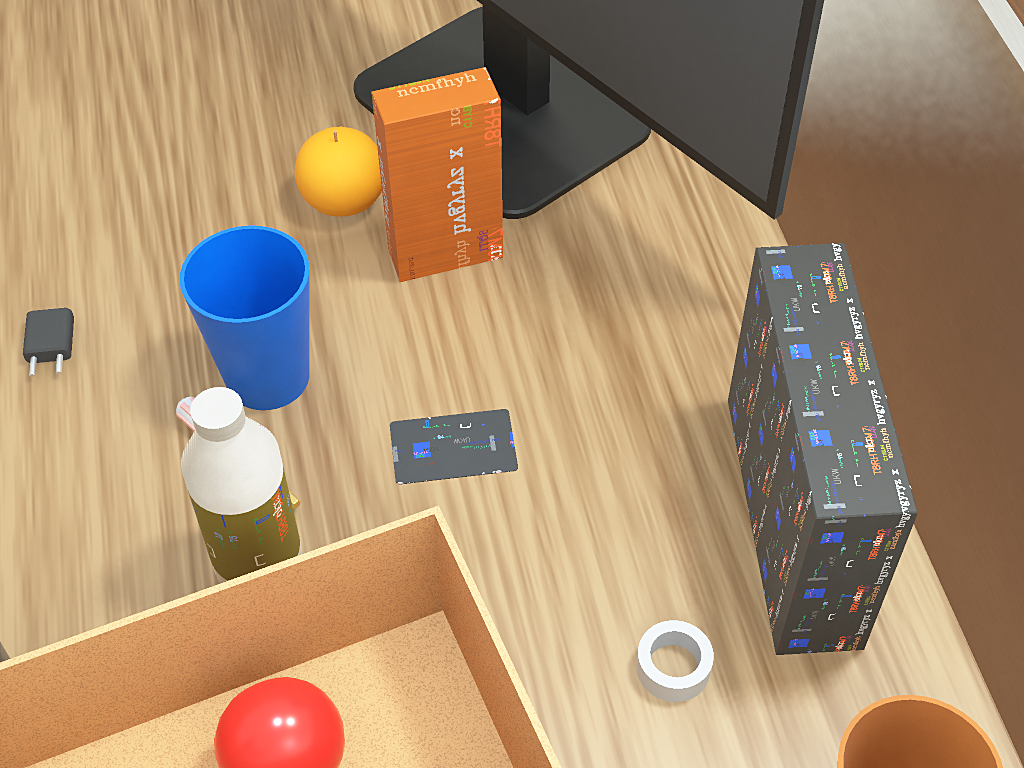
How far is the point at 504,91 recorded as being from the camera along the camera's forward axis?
49.15 inches

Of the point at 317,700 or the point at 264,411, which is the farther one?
the point at 264,411

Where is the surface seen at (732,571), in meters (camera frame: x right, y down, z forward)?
(0.146, 0.125, 0.987)

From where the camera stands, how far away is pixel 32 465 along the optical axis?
3.418 ft

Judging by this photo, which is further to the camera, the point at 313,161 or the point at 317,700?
the point at 313,161

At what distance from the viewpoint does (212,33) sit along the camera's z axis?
1323mm

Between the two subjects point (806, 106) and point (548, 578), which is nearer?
point (548, 578)

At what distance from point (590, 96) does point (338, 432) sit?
1.279ft

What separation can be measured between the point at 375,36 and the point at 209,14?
15.5cm

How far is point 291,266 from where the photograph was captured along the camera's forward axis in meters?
1.032

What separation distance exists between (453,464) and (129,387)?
24.8 centimetres

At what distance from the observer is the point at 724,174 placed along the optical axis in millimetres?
1054

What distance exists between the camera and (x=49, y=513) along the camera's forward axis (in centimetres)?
101.8

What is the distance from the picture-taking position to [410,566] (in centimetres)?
90.8

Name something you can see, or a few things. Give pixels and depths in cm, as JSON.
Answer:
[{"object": "card", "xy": [453, 446], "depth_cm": 104.8}]

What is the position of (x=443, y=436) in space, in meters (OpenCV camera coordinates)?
(-0.049, 0.037, 1.054)

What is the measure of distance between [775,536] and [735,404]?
13.8cm

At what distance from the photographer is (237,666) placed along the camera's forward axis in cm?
91.5
